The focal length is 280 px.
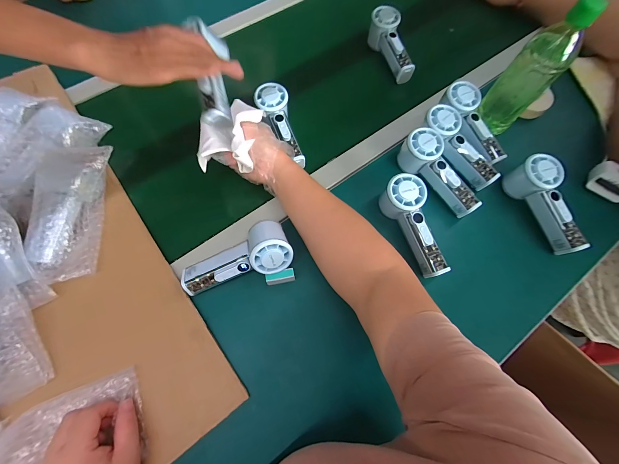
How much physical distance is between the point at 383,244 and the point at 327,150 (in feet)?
1.599

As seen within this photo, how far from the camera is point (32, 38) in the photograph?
0.323 meters

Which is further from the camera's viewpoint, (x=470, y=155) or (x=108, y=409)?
(x=470, y=155)

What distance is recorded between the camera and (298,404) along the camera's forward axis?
0.367 m

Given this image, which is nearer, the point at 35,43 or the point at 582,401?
the point at 35,43

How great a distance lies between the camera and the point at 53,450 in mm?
280

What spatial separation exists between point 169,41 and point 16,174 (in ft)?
1.048

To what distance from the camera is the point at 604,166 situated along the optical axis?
1.474 ft

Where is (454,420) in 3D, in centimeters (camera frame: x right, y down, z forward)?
(10.6, 13.7, 20.1)

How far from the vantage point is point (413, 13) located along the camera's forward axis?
83.6 centimetres

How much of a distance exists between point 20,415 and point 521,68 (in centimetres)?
79.7

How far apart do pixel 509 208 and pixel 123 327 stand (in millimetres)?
618

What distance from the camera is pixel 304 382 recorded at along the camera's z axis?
376 millimetres

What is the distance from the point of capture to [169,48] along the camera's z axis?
0.349 metres

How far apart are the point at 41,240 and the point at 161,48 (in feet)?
1.000

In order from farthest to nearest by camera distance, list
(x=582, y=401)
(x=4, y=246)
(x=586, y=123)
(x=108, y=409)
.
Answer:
(x=582, y=401), (x=586, y=123), (x=4, y=246), (x=108, y=409)

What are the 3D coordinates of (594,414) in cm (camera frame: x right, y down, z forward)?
(73.1, 46.8, 70.9)

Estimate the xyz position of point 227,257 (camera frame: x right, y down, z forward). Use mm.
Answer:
(-115, 36, 387)

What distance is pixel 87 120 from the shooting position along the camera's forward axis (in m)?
0.452

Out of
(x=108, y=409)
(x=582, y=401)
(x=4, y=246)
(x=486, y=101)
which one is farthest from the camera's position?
(x=582, y=401)

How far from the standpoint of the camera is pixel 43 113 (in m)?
0.436

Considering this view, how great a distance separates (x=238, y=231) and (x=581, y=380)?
0.924 m
